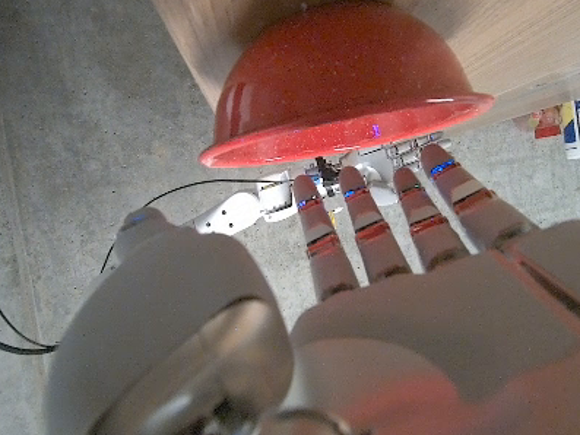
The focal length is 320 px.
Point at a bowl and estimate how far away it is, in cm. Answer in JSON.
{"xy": [336, 75], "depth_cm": 12.2}
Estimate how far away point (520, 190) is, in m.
1.153
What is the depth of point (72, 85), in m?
0.942
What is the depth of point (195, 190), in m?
1.011
